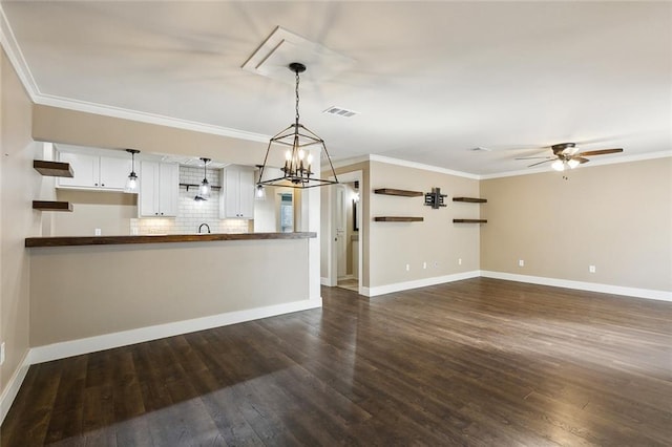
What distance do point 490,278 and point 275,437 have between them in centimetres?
684

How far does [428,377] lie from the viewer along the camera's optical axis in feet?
8.71

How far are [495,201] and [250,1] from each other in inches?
282

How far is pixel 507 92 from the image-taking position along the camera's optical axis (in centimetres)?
293

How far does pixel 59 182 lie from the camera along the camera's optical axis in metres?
4.89

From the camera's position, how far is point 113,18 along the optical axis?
1.88 m

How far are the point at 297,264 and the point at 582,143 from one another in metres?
4.58

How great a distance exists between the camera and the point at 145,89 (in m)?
2.85

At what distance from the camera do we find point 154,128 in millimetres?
3555

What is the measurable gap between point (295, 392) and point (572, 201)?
256 inches

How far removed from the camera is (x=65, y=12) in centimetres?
183

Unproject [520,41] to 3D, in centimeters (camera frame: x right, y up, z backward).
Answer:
(121, 120, -210)

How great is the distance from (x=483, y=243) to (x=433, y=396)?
6.15 m

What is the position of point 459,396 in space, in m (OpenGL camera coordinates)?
(0.91, -1.28, -2.36)

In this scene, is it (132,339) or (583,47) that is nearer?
(583,47)

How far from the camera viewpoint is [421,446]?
182 centimetres

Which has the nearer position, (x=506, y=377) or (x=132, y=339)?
(x=506, y=377)

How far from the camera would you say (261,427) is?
200cm

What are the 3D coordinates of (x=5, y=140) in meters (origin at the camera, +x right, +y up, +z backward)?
(-2.24, 0.57, -2.16)

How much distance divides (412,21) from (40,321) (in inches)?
156

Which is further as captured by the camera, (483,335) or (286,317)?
(286,317)

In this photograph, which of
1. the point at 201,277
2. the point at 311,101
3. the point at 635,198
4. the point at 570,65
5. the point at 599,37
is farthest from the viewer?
the point at 635,198

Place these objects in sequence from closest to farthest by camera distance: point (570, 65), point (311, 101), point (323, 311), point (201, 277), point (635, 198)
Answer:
point (570, 65), point (311, 101), point (201, 277), point (323, 311), point (635, 198)
